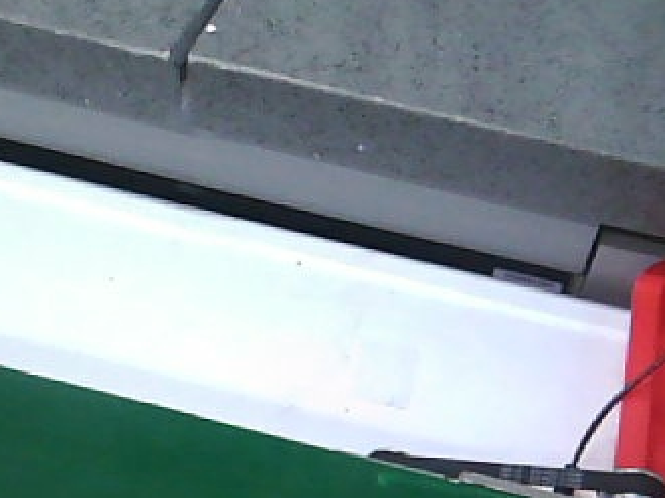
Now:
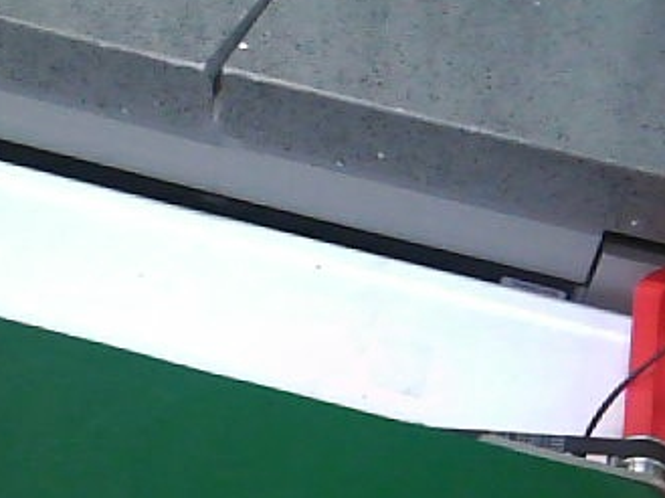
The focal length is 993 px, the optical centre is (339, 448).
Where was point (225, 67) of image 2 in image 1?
[191, 55]
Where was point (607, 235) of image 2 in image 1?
[604, 228]
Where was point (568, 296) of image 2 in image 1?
[565, 288]
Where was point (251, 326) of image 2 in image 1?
[228, 333]
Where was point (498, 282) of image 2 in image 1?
[490, 275]
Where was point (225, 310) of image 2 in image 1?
[200, 315]
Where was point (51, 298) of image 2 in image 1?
[17, 307]
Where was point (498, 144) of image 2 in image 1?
[485, 135]
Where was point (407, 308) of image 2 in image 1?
[392, 307]
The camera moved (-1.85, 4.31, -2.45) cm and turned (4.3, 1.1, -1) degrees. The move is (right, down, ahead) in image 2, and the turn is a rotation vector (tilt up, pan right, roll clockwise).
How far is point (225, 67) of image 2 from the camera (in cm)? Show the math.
In image 1: (191, 55)
Lens distortion: small
Without the rotation = (191, 55) rotated by (-4.3, -1.1, 1) degrees = (182, 135)
Shift in y = 135 - 67 = 68 px
Pixels from centre = 135 - 448 = -313 px
Depth = (focal length * move down - pixels from centre * move ahead) / shift = (993 * 4.31 - (-313) * (-2.45)) / 68 = (4279.83 - 766.85) / 68 = 3512.98 / 68 = 51.7 cm
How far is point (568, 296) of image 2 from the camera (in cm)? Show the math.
In image 1: (565, 288)
Lens distortion: small
Without the rotation = (565, 288) rotated by (-4.3, -1.1, 1) degrees = (545, 368)
Shift in y = 368 - 296 = 72 px
Pixels from centre = 368 - 448 = -80 px
Depth = (focal length * move down - pixels from centre * move ahead) / shift = (993 * 4.31 - (-80) * (-2.45)) / 72 = (4279.83 - 196) / 72 = 4083.83 / 72 = 56.7 cm
